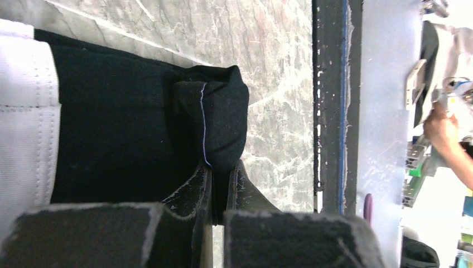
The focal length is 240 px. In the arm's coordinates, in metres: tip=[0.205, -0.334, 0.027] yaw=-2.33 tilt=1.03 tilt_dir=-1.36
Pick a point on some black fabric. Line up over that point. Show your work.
Black fabric: at (132, 142)
Where the gripper would land: (207, 158)
Gap right in the image ~ -0.054 m
Gap up in the image ~ 0.016 m
Image right, in the arm's axes = (cos(yaw), sin(yaw)) = (cos(-2.33), sin(-2.33)) = (-0.688, -0.725)
Image up, in the arm's axes = (-sin(yaw), cos(yaw)) = (0.725, -0.688)
Move = gap right * image right + gap up * image up = -0.054 * (-0.688, -0.725) + 0.016 * (0.725, -0.688) = (0.049, 0.028) m
Target = tip + move = (0.205, -0.334) + (0.049, 0.028) = (0.254, -0.306) m
Distance to move = sqrt(0.049**2 + 0.028**2) = 0.056 m
Lined up before the move (within 0.02 m)? 0.056 >= 0.02, so no
